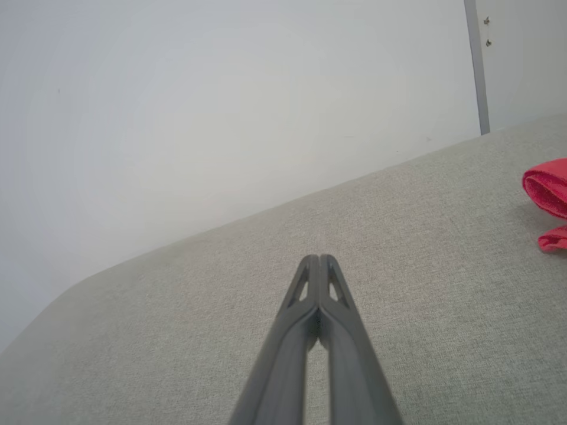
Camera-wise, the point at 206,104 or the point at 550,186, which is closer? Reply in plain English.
In the depth comparison of the point at 206,104 and the point at 550,186, the closer one is the point at 550,186.
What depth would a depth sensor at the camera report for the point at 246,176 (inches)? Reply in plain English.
Measured from the camera, the point at 246,176 is 26.8 inches away.
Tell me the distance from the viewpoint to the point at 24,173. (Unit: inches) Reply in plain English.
The depth of the point at 24,173 is 28.4 inches.
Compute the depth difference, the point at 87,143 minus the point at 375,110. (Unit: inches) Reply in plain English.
The depth of the point at 87,143 exceeds that of the point at 375,110 by 4.3 inches.
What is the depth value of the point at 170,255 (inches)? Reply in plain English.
Measured from the camera, the point at 170,255 is 20.0 inches away.
